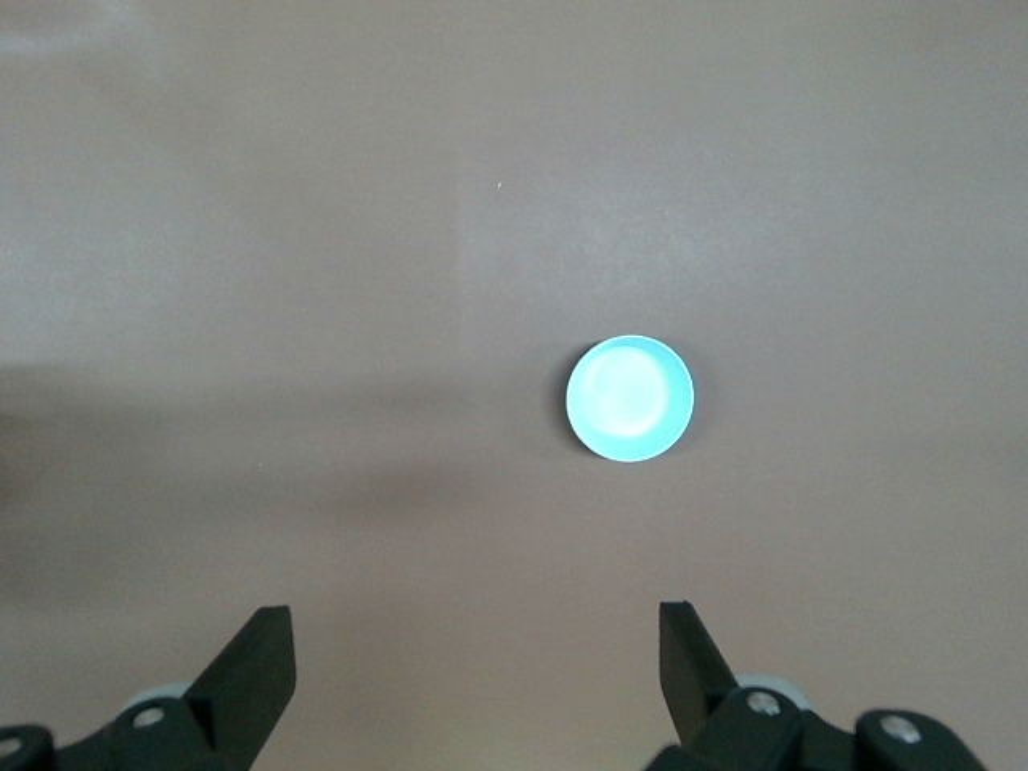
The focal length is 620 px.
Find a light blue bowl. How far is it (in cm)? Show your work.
Position in the image: (630, 386)
Endpoints: (567, 399), (693, 399)
Apparent size = 693 − 567 = 126 px
Actual size ≈ 12.1 cm
Depth = focal length × actual size ÷ apparent size = 620 × 12.1 ÷ 126 = 59.5 cm
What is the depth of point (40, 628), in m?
0.674
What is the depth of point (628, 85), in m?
0.590
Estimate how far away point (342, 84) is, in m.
0.593
